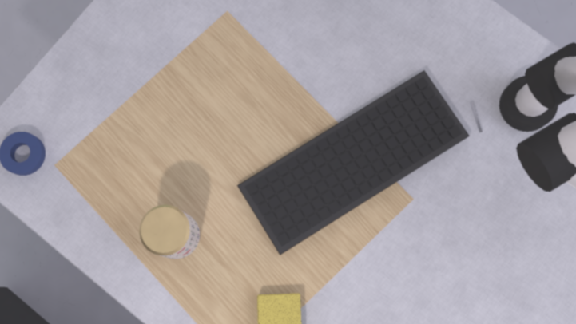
What distance is the spot at pixel x=192, y=159 from the camera at? Round it.
=> ~1.20 metres
How far is the spot at pixel x=467, y=168 from where the picture was taken? Round it.
=> ~1.19 metres
Range to the keyboard @ x=352, y=162? Round it.
=> ~1.18 metres
Quick sanity check: the can @ x=168, y=232 more than 0.5 metres out from the camera? Answer yes or no.
=> yes
Could you estimate how far the spot at pixel x=93, y=283 is from the camera? Round it.
=> ~1.86 metres
